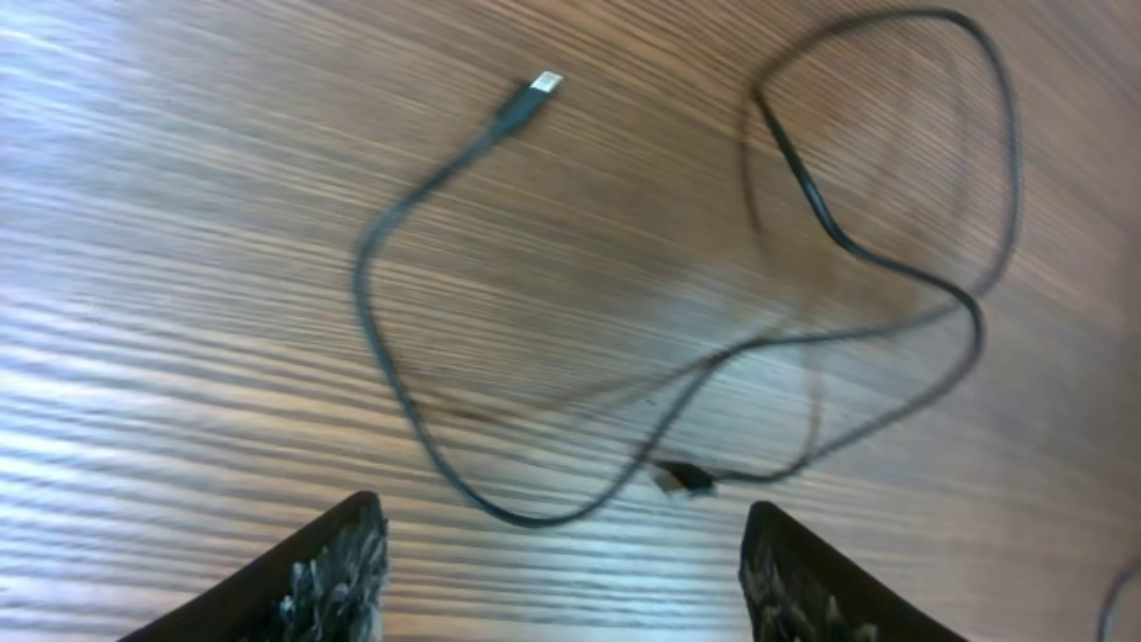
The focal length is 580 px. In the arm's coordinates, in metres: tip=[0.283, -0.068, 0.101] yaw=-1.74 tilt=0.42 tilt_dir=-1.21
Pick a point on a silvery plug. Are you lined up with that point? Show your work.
Silvery plug: pixel (544, 86)
Going straight down, the gripper lands at: (448, 341)
Gap right in the image ≈ 0.034 m
Gap up in the image ≈ 0.085 m
Image right, in the arm's axes = (cos(yaw), sin(yaw)) = (cos(-1.74), sin(-1.74)) = (-0.168, -0.986)
Image up, in the arm's axes = (-sin(yaw), cos(yaw)) = (0.986, -0.168)
Move = gap right × image right + gap up × image up = 0.034 × (-0.168, -0.986) + 0.085 × (0.986, -0.168) = (0.078, -0.048) m
Goal = tip + move = (0.283, -0.068) + (0.078, -0.048) = (0.361, -0.116) m
Length of the move = √(0.078² + (-0.048)²) = 0.092 m
Lined up (within 0.02 m)? 0.092 ≥ 0.02, so no
